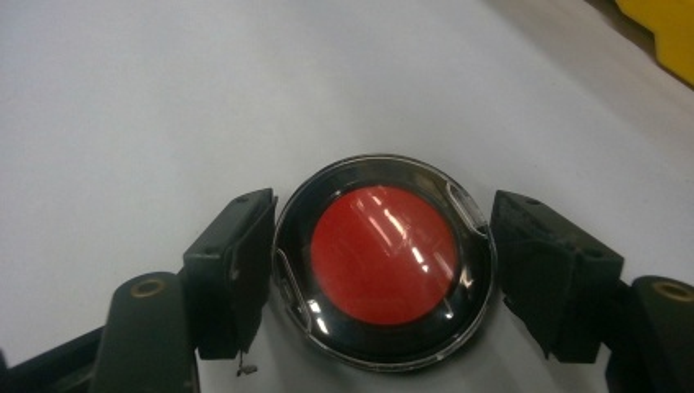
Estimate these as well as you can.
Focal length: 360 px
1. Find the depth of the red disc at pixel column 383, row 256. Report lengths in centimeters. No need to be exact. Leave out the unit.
8
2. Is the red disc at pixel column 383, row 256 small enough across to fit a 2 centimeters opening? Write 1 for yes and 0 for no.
0
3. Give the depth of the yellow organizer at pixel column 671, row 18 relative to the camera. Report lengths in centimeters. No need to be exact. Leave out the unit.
13
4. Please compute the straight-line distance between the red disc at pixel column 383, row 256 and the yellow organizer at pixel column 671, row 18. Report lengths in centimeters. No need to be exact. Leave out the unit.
15
